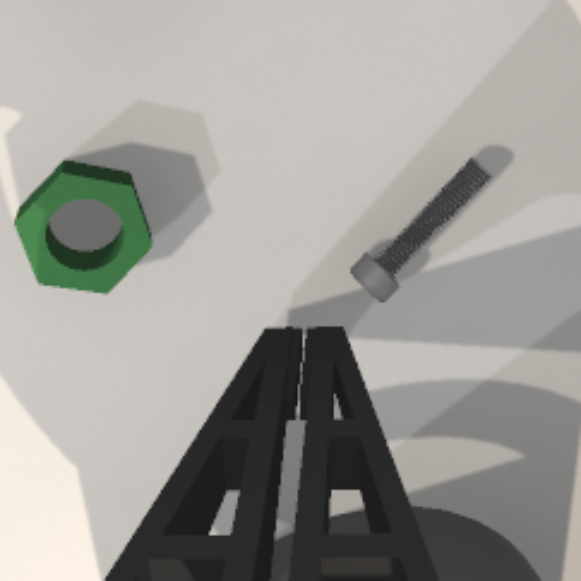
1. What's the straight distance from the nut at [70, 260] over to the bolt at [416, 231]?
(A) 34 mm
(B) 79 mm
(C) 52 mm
(C) 52 mm
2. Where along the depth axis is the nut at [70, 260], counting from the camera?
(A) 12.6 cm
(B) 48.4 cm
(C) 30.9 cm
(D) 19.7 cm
(A) 12.6 cm
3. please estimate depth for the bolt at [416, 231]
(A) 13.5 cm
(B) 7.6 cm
(A) 13.5 cm
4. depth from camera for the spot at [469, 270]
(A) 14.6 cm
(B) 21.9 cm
(A) 14.6 cm
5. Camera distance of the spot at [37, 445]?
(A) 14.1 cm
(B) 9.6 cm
(A) 14.1 cm
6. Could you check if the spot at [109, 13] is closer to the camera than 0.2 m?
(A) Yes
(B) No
(A) Yes
